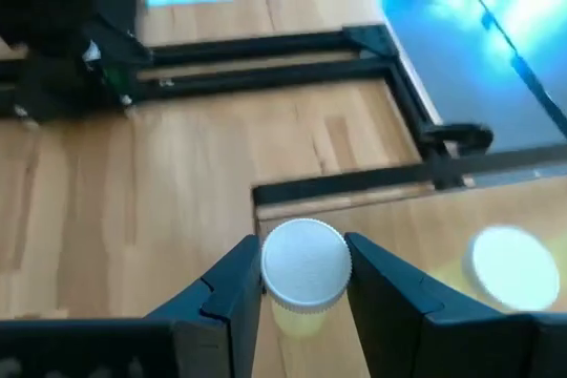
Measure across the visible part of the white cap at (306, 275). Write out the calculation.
True span ≈ 2.6 cm
Edges: (306, 218), (306, 312)
Span in pixels = 312 − 218 = 94 px
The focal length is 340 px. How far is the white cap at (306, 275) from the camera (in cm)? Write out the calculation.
Depth = focal length × true span / span in pixels = 340 × 2.6 / 94 = 9.4 cm
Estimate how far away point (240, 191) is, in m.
0.348
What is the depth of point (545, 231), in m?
0.179
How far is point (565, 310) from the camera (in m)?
0.161
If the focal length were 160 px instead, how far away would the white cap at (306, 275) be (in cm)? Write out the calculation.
Depth = focal length × true span / span in pixels = 160 × 2.6 / 94 = 4.4 cm
